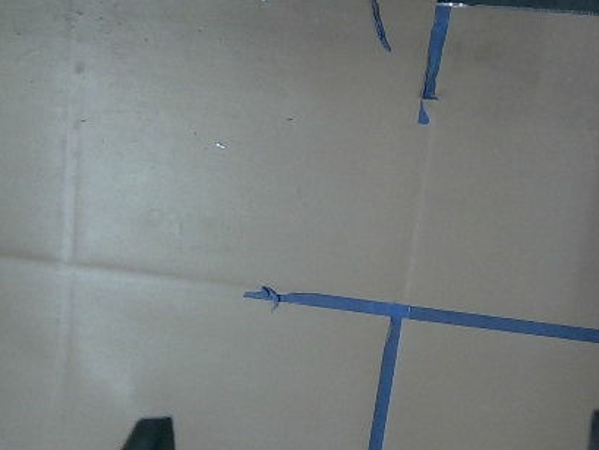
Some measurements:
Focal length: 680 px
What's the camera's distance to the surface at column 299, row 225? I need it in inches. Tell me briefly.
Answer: Depth: 19.4 inches.
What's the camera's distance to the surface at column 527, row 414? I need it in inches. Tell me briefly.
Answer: Depth: 20.2 inches.
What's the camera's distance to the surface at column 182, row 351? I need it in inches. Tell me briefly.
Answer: Depth: 20.7 inches.
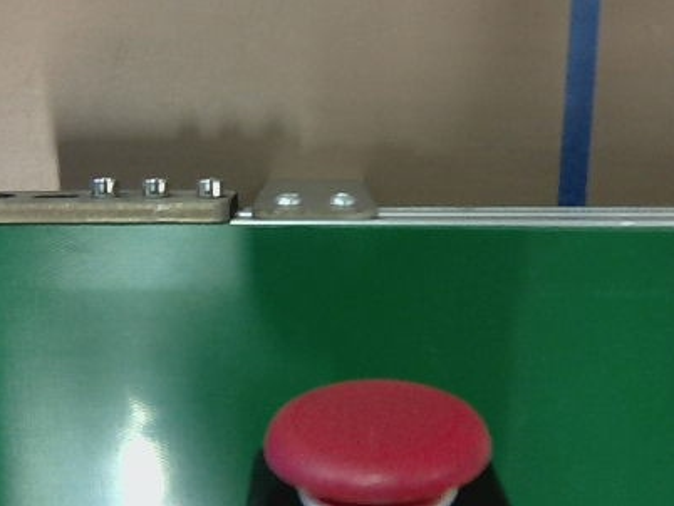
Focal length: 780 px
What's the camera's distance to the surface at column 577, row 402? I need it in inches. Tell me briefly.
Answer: Depth: 8.7 inches.
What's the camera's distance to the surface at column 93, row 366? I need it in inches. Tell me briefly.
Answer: Depth: 8.5 inches.
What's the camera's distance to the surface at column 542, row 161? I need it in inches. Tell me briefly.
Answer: Depth: 10.7 inches.
